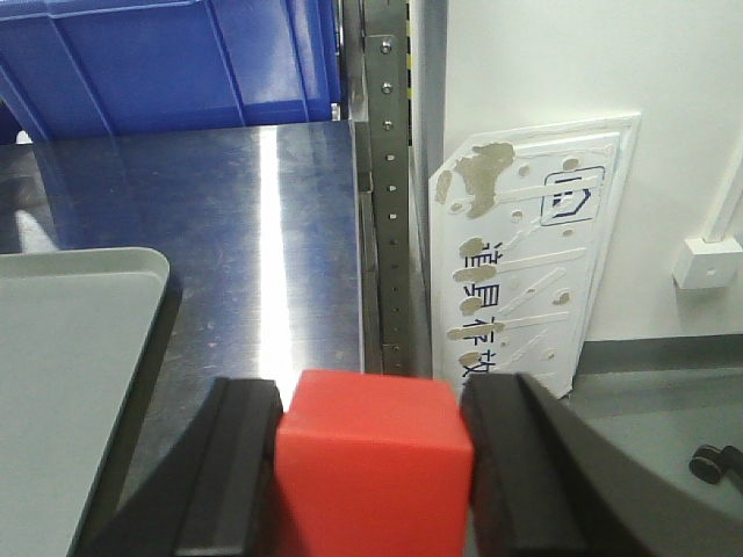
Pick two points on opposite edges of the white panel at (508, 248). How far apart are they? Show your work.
Actual span: about 30.1 cm
Edges: (432, 243), (605, 255)
Apparent span = sqrt((605 - 432)^2 + (255 - 243)^2) = 173 px
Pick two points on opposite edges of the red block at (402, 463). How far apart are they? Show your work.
Actual span: about 3.3 cm
Edges: (275, 463), (474, 463)
Apparent span = 474 - 275 = 199 px
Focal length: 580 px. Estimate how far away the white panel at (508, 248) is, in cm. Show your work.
Distance from the camera = focal length * actual span / apparent span = 580 * 30.1 / 173 = 100.9 cm
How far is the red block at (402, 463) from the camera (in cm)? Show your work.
Distance from the camera = focal length * actual span / apparent span = 580 * 3.3 / 199 = 9.6 cm
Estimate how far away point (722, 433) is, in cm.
112.8
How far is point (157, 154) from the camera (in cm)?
54.3
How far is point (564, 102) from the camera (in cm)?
80.7
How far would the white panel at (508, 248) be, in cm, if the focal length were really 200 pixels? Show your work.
Distance from the camera = focal length * actual span / apparent span = 200 * 30.1 / 173 = 34.8 cm
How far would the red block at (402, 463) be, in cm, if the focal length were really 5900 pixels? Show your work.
Distance from the camera = focal length * actual span / apparent span = 5900 * 3.3 / 199 = 97.8 cm
